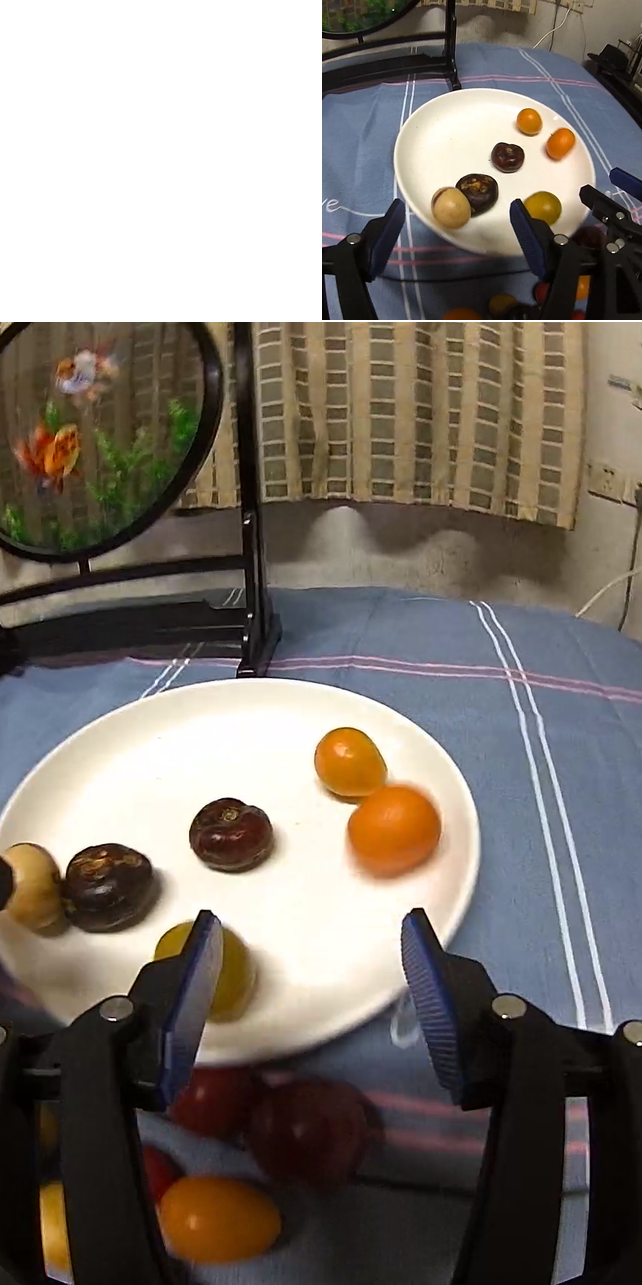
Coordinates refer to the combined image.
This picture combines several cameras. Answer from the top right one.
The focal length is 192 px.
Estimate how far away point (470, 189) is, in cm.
18.7
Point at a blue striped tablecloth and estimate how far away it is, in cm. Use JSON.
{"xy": [332, 147], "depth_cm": 25.0}
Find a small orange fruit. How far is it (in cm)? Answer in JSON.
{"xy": [529, 121], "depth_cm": 25.5}
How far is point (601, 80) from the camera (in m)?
0.864
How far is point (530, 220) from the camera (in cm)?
9.1
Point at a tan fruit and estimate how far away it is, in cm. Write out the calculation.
Pixel: (451, 212)
Endpoints: (432, 215), (468, 201)
Apparent size = sqrt((468 - 432)**2 + (215 - 201)**2) = 39 px
Actual size ~ 3.3 cm
Distance = focal length * actual size / apparent size = 192 * 3.3 / 39 = 16.2 cm
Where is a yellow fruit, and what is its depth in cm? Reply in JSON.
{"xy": [543, 207], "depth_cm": 16.6}
